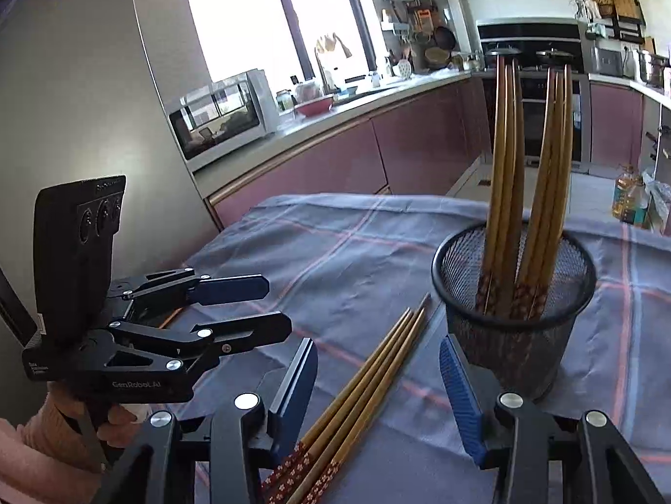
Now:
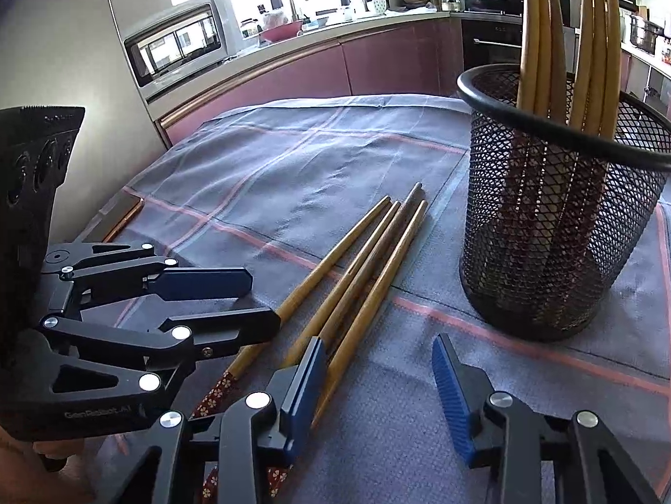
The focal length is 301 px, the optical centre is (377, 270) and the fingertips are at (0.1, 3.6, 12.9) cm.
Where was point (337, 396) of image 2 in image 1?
[354, 451]
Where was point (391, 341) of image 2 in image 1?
[399, 412]
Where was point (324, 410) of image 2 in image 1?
[343, 461]
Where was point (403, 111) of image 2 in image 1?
[420, 217]
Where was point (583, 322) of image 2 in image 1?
[537, 398]
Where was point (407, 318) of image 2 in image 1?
[410, 397]
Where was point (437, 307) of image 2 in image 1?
[431, 391]
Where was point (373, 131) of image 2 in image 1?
[396, 238]
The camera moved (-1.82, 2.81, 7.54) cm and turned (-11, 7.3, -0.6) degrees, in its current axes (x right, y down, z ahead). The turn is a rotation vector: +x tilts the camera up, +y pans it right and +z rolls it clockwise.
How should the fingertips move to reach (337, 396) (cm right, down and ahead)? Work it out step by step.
Same point in image 1: (354, 451)
Lens distortion: too large to triangulate
Estimated depth ≈ 12.0 cm
Right of the camera ≈ -1.7 cm
Down from the camera ≈ 5.4 cm
From the fingertips = (right, down, depth) - fingertips = (-1.7, 5.4, 12.0) - (0.1, 3.6, 12.9) = (-1.8, 1.8, -0.9) cm
Would closing now pinch that exact spot? maybe
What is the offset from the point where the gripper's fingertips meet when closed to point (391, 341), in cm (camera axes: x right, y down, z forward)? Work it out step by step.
Same point in image 1: (399, 412)
Lens distortion: small
Corrected for the turn = (399, 412) rotated by (11, -7.3, 0.6) degrees = (359, 346)
Disparity in x = 359 - 391 = -32 px
Pixels from centre = 359 - 377 = -18 px
Depth = (focal length * move right - pixels from centre * move ahead) / disparity = (301 * (-1.82) - (-18) * 7.54) / (-32) = (-547.82 - (-135.72)) / (-32) = -412.1 / (-32) = 12.9 cm
Right of the camera = (x - centre x) * depth / focal length = (391 - 377) * 12.9 / 301 = 0.6 cm
Down from the camera = (y - centre y) * depth / focal length = (341 - 270) * 12.9 / 301 = 3.0 cm
From the fingertips = (right, down, depth) - fingertips = (0.6, 3.0, 12.9) - (0.1, 3.6, 12.9) = (0.5, -0.6, 0.0) cm
Would closing now pinch that exact spot? yes
